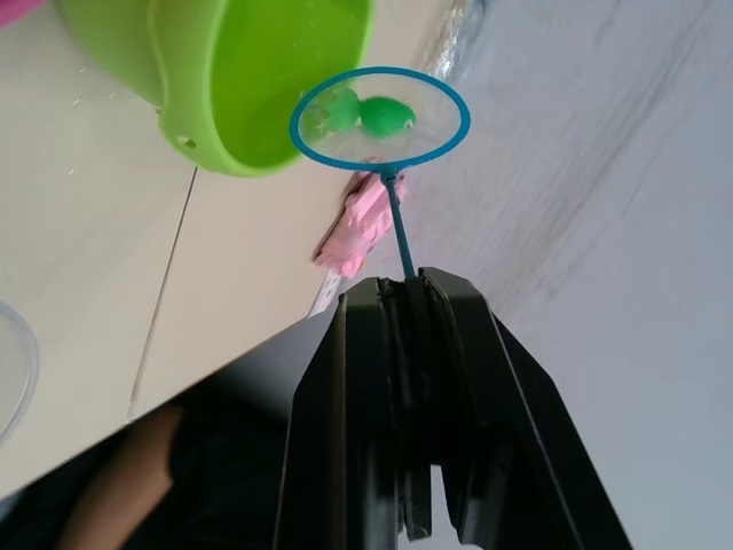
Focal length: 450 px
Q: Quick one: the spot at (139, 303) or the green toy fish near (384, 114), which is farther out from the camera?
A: The spot at (139, 303).
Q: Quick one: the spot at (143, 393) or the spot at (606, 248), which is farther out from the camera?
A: The spot at (606, 248).
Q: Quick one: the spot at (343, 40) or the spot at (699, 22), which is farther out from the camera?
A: The spot at (699, 22).
